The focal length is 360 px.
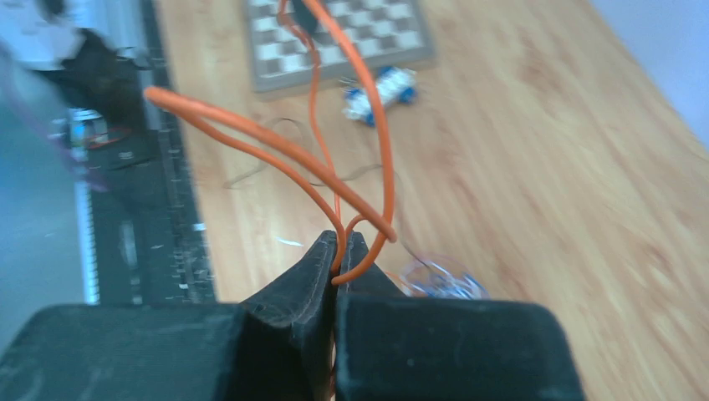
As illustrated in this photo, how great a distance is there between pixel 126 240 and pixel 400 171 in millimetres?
396

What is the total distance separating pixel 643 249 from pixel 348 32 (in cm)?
52.0

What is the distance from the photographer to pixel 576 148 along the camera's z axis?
1.680 ft

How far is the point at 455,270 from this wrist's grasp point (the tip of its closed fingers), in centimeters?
35.5

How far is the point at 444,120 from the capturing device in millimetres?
539

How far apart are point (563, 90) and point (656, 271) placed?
0.282m

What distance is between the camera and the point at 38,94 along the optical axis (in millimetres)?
591

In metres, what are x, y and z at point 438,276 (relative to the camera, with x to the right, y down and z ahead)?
(0.113, 0.102, 0.464)

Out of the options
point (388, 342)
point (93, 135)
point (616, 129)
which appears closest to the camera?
point (388, 342)

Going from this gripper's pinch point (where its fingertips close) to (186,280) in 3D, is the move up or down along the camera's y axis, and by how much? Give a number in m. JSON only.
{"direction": "down", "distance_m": 0.092}

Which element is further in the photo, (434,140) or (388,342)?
(434,140)

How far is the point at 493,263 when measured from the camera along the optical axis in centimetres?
46.5

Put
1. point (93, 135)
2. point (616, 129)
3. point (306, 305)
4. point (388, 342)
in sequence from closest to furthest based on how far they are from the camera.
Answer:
point (388, 342), point (306, 305), point (616, 129), point (93, 135)

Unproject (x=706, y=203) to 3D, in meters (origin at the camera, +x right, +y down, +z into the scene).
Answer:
(0.475, 0.007, 0.475)

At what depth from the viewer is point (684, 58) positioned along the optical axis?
490 millimetres

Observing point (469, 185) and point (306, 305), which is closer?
point (306, 305)

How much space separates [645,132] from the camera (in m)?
0.513

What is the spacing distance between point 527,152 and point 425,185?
0.515ft

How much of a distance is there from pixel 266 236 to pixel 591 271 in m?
0.428

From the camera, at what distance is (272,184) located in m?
0.521

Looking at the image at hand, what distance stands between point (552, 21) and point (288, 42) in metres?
0.437

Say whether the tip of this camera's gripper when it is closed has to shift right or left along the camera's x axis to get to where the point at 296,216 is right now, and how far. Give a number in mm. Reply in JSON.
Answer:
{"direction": "left", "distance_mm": 70}

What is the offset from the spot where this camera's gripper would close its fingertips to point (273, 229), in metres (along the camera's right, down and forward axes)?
(-0.101, 0.025, 0.349)

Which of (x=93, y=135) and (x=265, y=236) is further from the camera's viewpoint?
(x=93, y=135)

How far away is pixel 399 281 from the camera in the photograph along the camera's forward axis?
0.465 m

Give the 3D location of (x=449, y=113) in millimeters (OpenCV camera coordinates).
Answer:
(149, -129, 543)

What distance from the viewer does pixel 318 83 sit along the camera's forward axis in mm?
558
